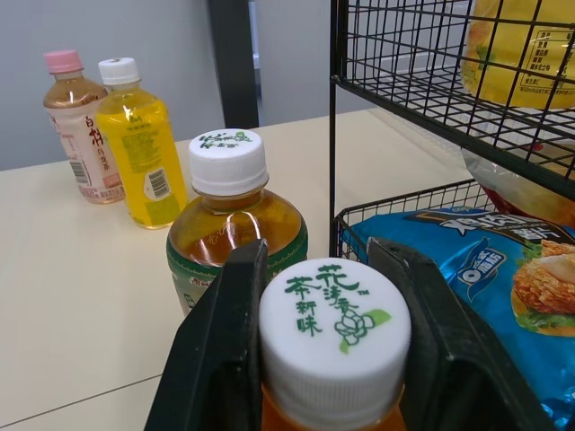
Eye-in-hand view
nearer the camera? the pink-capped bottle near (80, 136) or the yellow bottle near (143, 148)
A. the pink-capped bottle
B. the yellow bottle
B.

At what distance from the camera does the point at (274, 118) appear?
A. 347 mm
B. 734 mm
B.

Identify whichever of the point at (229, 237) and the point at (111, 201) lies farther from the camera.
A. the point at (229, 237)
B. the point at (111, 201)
B.

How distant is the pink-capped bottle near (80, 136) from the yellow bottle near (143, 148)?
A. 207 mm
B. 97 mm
B.

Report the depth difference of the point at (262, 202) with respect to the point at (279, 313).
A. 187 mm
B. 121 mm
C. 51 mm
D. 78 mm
D.

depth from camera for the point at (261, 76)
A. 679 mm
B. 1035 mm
A.

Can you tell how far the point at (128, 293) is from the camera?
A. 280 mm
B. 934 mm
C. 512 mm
A.

